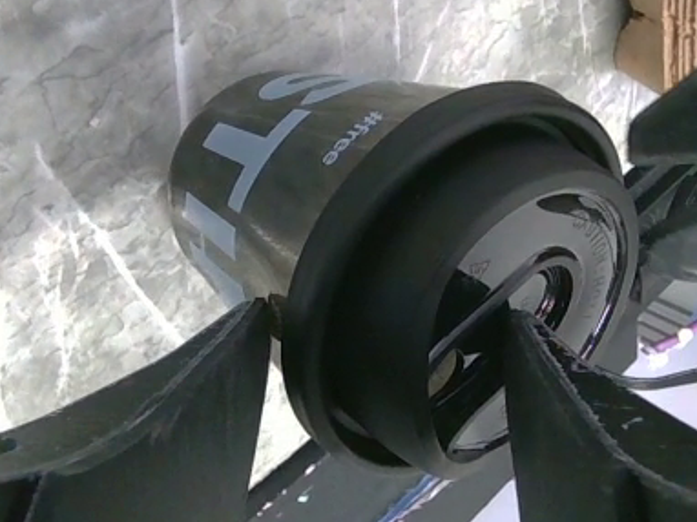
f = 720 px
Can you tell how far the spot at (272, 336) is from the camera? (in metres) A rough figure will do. Looks like 0.15 meters.
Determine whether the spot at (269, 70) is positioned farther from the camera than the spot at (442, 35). No
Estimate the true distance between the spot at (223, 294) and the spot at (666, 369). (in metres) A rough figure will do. The distance is about 0.38 meters.
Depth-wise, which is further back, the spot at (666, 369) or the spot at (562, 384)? the spot at (666, 369)
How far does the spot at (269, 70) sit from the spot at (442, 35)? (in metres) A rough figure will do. About 0.07 meters apart.
